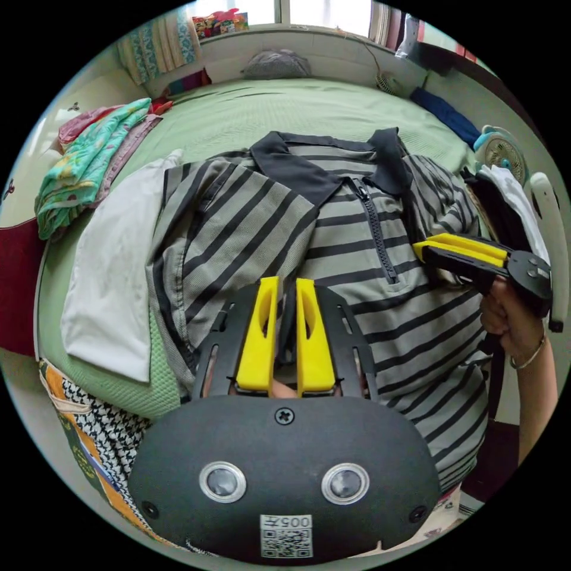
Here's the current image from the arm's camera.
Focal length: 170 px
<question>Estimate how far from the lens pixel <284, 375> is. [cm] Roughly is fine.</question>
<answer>roughly 16 cm</answer>
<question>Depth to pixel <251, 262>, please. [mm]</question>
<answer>roughly 179 mm</answer>
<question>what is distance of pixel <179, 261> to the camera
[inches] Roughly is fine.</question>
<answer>roughly 6 in</answer>
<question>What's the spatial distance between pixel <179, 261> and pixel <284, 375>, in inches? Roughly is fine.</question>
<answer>roughly 7 in</answer>
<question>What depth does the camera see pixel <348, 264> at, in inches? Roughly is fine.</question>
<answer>roughly 7 in</answer>
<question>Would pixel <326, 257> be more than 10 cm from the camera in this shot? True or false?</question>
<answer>true</answer>
